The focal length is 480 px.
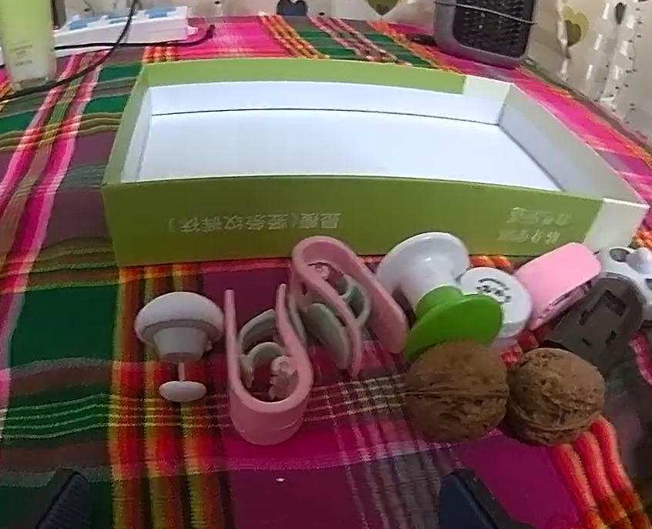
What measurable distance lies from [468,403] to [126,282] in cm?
12.1

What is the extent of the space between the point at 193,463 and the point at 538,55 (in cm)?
79.5

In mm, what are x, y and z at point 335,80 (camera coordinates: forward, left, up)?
(279, -8, 114)

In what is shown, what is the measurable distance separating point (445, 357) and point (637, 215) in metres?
0.16

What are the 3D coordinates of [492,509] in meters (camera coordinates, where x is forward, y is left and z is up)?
(0.083, -0.035, -0.047)

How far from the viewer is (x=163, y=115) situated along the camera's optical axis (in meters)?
0.27

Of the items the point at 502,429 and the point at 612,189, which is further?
the point at 612,189

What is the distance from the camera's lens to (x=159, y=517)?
100mm

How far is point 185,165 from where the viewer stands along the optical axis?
22.3 cm

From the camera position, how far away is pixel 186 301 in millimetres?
129

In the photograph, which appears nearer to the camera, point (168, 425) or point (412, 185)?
point (168, 425)

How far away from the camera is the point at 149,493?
10.4 cm

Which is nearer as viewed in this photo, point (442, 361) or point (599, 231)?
point (442, 361)

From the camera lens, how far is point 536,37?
0.66 metres

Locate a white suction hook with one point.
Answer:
[176,332]

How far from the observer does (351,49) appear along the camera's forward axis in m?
0.44

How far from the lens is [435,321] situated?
0.13 meters

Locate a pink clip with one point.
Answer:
(266, 378)

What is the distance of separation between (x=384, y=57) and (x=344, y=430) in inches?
15.63

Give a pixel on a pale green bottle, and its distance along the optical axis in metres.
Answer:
(21,5), 0.278 metres
